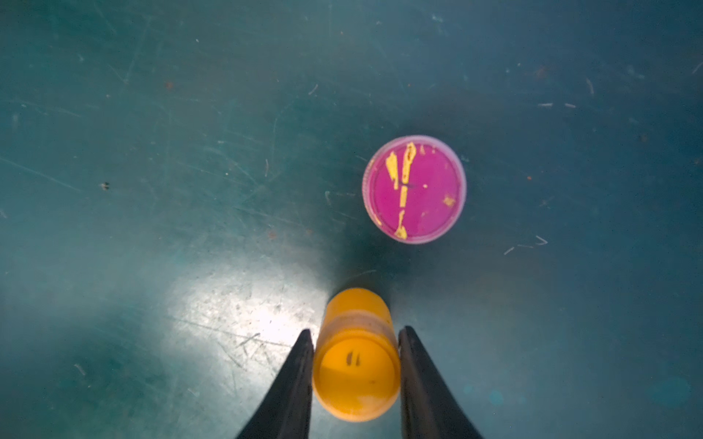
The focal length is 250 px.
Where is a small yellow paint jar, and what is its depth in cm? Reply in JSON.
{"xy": [357, 360], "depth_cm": 8.2}
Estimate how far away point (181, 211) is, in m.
0.118
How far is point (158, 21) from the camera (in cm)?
11.0
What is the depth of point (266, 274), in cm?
12.0
